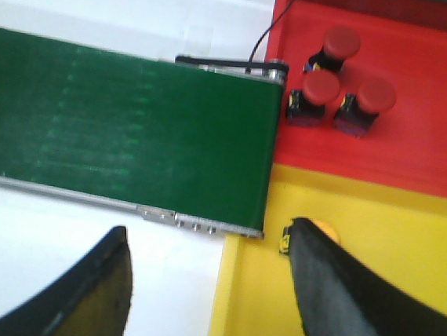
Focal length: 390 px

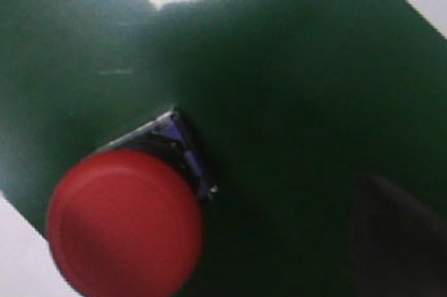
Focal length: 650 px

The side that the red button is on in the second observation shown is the left.
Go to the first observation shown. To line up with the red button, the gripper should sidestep right.
